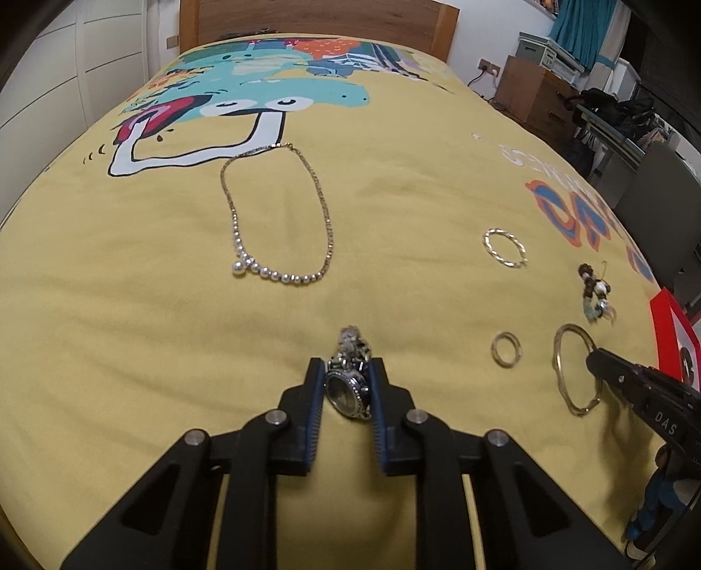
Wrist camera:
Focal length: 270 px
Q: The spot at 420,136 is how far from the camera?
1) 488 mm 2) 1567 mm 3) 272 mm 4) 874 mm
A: 3) 272 mm
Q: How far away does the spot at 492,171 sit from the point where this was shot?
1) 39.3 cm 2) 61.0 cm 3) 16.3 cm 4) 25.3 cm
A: 4) 25.3 cm
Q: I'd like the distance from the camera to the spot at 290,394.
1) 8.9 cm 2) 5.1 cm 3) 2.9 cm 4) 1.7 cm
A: 1) 8.9 cm
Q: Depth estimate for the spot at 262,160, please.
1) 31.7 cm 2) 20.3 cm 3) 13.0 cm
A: 2) 20.3 cm
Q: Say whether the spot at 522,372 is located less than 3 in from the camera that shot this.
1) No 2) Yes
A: 1) No
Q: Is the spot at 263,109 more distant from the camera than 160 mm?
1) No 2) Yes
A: 2) Yes
